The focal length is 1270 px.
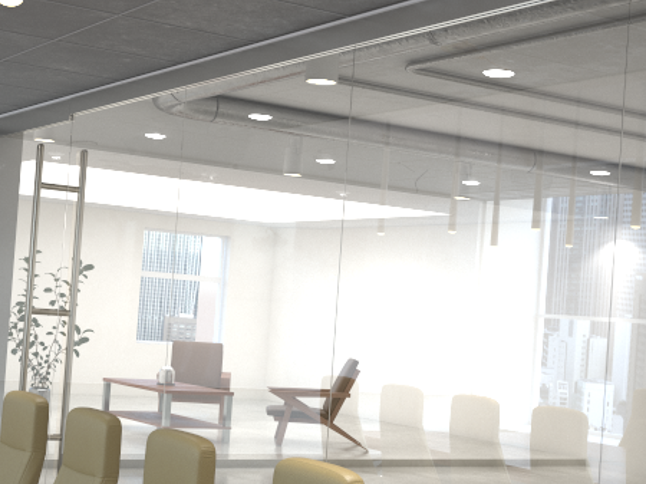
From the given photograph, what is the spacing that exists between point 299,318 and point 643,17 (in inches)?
110

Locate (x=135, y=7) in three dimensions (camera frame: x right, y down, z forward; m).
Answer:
(-1.05, -1.30, 7.13)

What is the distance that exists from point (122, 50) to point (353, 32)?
203cm

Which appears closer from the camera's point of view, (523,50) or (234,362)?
(523,50)

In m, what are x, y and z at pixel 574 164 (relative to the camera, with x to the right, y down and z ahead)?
(1.08, -0.33, 5.52)

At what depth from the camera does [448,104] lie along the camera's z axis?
6282mm

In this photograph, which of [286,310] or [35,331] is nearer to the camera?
[286,310]

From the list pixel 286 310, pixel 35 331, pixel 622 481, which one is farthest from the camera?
pixel 35 331

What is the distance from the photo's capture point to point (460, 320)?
19.9ft

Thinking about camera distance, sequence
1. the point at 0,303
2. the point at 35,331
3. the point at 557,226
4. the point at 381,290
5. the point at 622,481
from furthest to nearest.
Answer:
1. the point at 0,303
2. the point at 35,331
3. the point at 381,290
4. the point at 557,226
5. the point at 622,481

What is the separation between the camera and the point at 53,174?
34.8 feet

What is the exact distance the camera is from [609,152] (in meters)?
5.36

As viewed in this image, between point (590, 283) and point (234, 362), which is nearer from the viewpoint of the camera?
point (590, 283)

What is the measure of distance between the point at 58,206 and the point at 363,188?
4353mm

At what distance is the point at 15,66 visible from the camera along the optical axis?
9.21 m

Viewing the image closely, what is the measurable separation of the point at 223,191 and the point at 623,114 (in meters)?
3.38

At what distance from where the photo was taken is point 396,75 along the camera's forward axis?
21.9 ft

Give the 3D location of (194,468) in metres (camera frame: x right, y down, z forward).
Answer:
(-0.45, 0.80, 4.44)

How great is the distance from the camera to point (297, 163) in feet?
24.3

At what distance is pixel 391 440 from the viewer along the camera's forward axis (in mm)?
6417

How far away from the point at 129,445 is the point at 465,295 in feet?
12.2

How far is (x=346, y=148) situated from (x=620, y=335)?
89.4 inches

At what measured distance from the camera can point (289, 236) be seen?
7407 mm
